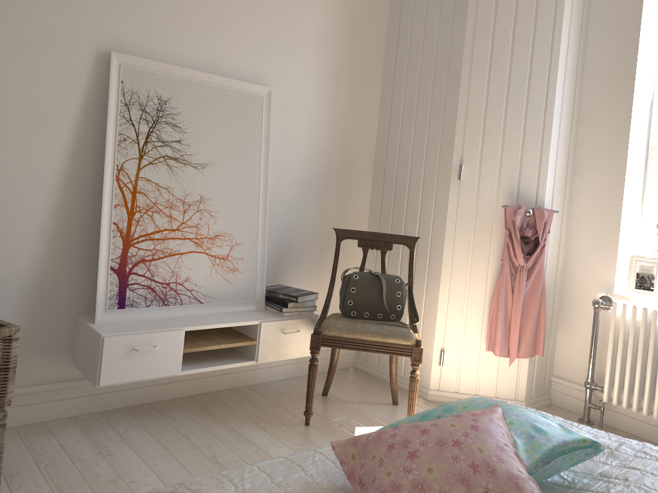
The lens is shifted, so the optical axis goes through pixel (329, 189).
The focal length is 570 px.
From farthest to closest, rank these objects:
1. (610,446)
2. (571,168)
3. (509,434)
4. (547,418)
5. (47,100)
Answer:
(571,168) > (47,100) > (610,446) > (547,418) > (509,434)

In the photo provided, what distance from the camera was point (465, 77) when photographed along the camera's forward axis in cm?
312

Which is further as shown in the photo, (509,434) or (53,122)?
(53,122)

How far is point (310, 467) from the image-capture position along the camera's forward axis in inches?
47.9

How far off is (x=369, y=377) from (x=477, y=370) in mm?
656

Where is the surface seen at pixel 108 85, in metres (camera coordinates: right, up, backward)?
(-0.97, 0.46, -2.50)

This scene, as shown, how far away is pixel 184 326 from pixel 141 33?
1.33 meters

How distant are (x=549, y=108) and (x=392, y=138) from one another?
91 centimetres

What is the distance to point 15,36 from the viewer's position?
2250 millimetres

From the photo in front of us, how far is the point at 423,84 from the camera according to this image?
10.9 feet

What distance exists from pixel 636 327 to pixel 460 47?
1714mm

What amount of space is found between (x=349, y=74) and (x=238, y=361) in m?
1.76

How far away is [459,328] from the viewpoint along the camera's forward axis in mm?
3119

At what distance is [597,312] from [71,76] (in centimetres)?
282

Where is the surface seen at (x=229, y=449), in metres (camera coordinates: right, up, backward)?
(-0.41, -1.07, -2.33)

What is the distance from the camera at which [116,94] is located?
8.13 feet

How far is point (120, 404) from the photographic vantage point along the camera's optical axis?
2.61 meters

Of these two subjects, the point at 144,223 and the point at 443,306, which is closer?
the point at 144,223

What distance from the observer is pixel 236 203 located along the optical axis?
285 cm

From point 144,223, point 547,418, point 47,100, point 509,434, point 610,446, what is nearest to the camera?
point 509,434

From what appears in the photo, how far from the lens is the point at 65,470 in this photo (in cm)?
204

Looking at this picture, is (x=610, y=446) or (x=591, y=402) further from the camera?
(x=591, y=402)

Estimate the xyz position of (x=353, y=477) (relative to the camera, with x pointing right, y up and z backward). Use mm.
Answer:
(49, -570, -1119)
